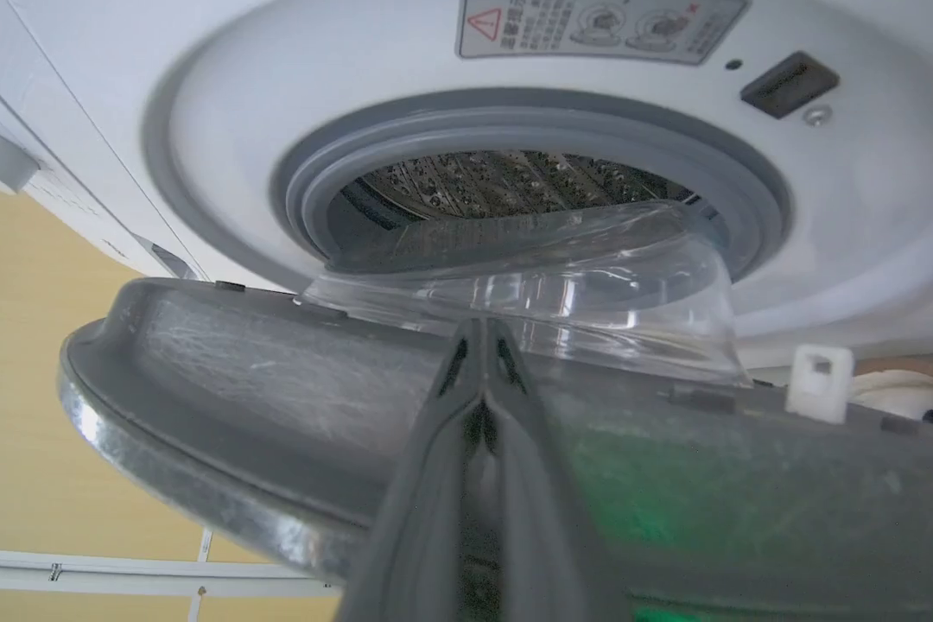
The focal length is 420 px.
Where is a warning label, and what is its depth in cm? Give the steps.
Position in the image: (670, 31)
Endpoints: (459, 32), (726, 32)
Apparent span = 726 − 459 = 267 px
Actual span ≈ 8.6 cm
Depth = focal length × actual span / apparent span = 420 × 8.6 / 267 = 13.5 cm
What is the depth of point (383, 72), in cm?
16.1
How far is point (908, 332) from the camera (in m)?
0.332
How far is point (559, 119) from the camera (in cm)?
17.9
